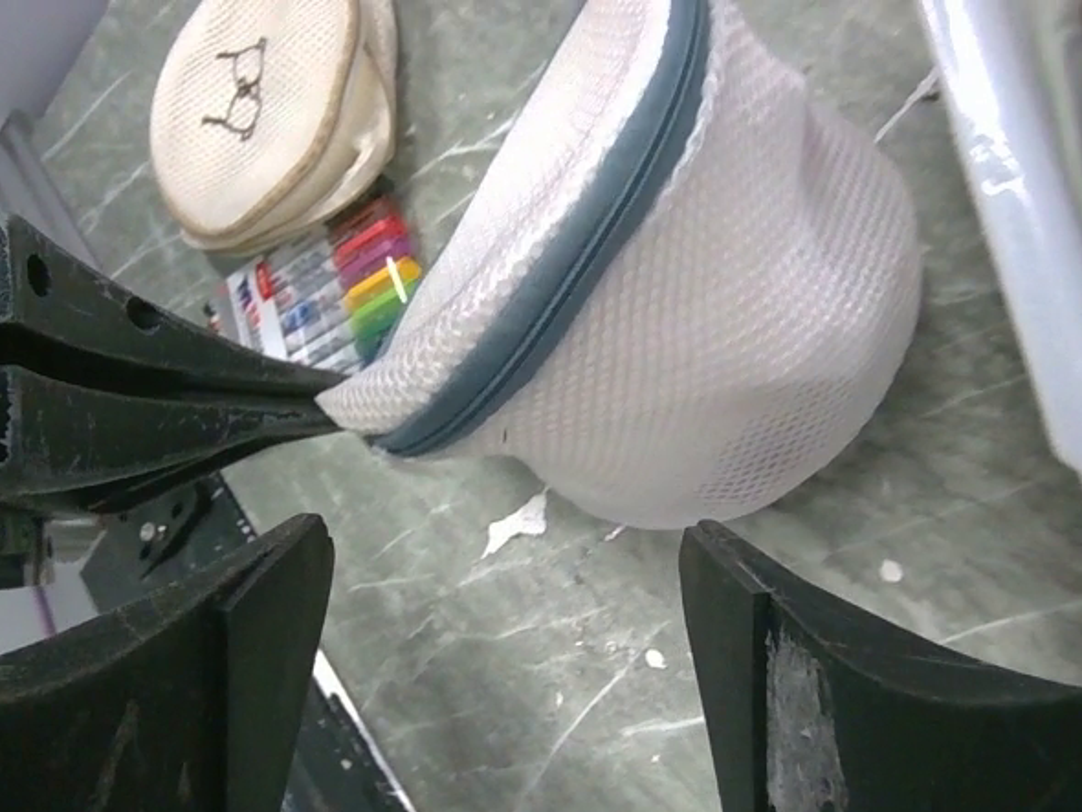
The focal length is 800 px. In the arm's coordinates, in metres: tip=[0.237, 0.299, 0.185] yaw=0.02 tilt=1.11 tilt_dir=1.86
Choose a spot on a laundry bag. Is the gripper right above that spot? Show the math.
Laundry bag: pixel (659, 325)
Spot straight below the gripper: (746, 554)
Gap right in the image ≈ 0.018 m (measured parallel to the ground, though from here the point appears left of the landing spot)
Gap up in the image ≈ 0.049 m
Image right, in the arm's axes = (cos(yaw), sin(yaw)) = (cos(0.02), sin(0.02)) = (1.000, 0.020)
Image up, in the arm's axes = (-sin(yaw), cos(yaw)) = (-0.020, 1.000)
Move = gap right × image right + gap up × image up = 0.018 × (1.000, 0.020) + 0.049 × (-0.020, 1.000) = (0.017, 0.049) m
New position = tip + move = (0.237, 0.299) + (0.017, 0.049) = (0.254, 0.348) m
Length of the move = √(0.017² + 0.049²) = 0.052 m
Lined up (within 0.02 m)? 0.052 ≥ 0.02, so no
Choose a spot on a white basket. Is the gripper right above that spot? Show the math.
White basket: pixel (1031, 81)
Spot straight below the gripper: (746, 554)
Gap right in the image ≈ 0.098 m
Gap up in the image ≈ 0.106 m
Image right, in the arm's axes = (cos(yaw), sin(yaw)) = (cos(0.02), sin(0.02)) = (1.000, 0.020)
Image up, in the arm's axes = (-sin(yaw), cos(yaw)) = (-0.020, 1.000)
Move = gap right × image right + gap up × image up = 0.098 × (1.000, 0.020) + 0.106 × (-0.020, 1.000) = (0.096, 0.108) m
New position = tip + move = (0.237, 0.299) + (0.096, 0.108) = (0.333, 0.407) m
Length of the move = √(0.096² + 0.108²) = 0.144 m
Lined up (within 0.02 m)? 0.144 ≥ 0.02, so no
